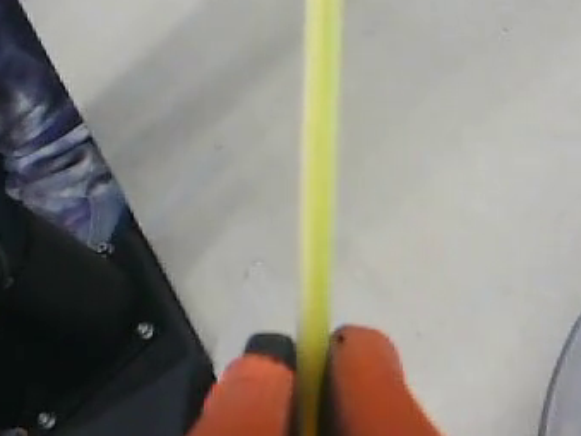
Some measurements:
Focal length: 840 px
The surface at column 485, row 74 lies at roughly 45.8 cm from the camera.
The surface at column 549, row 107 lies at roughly 42.6 cm from the camera.
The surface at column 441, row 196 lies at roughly 43.4 cm from the camera.
